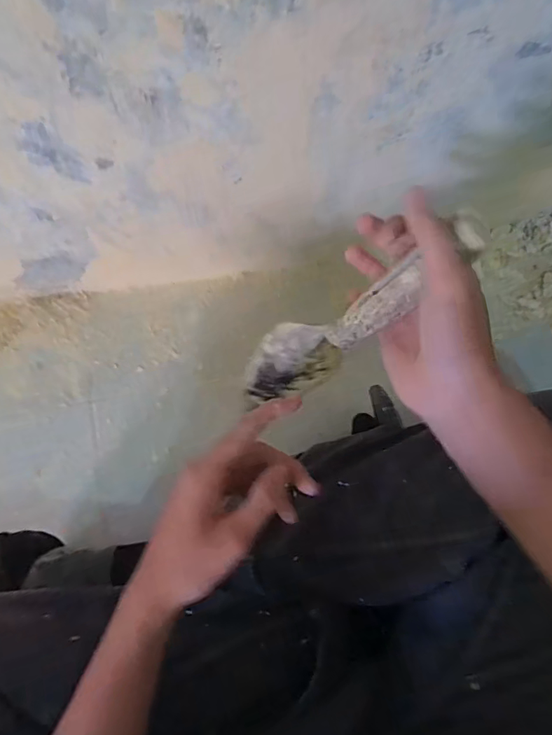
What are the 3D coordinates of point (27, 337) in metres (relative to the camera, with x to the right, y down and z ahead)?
(-0.305, -0.037, 0.586)

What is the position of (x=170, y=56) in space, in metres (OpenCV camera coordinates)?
(-0.068, -0.201, 0.309)

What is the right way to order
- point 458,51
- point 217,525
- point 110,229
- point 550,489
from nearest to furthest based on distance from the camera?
point 550,489 < point 217,525 < point 458,51 < point 110,229

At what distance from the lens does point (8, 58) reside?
0.29m

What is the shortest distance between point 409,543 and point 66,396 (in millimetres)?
418

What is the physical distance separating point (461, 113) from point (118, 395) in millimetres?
458

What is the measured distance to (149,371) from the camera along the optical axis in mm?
581

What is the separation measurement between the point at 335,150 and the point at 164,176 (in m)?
0.15

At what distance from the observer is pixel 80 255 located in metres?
0.52

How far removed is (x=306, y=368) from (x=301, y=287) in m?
0.20

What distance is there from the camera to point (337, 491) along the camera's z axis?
1.373 ft

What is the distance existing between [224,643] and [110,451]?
253 millimetres

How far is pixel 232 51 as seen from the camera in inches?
12.23

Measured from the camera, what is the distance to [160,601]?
11.55 inches

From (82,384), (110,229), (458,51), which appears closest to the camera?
(458,51)

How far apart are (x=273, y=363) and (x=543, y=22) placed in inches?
12.19

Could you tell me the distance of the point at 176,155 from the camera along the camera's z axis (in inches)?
15.69

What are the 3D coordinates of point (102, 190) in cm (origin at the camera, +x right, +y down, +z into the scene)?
(-15.3, -15.7, 42.2)

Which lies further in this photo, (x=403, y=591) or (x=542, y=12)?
(x=403, y=591)

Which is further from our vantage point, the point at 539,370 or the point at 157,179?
the point at 539,370

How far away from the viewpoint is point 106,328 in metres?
0.59

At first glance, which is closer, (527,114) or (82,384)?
(527,114)

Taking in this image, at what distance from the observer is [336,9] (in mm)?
295
